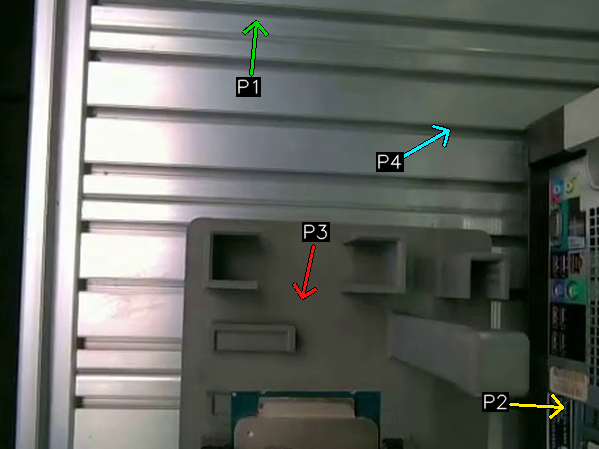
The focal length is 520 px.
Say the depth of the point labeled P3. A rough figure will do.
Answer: 36 cm
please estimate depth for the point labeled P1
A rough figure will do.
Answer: 38 cm
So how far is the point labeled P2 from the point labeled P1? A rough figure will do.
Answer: 34 cm
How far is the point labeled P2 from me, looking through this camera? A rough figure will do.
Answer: 35 cm
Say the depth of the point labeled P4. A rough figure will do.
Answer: 40 cm
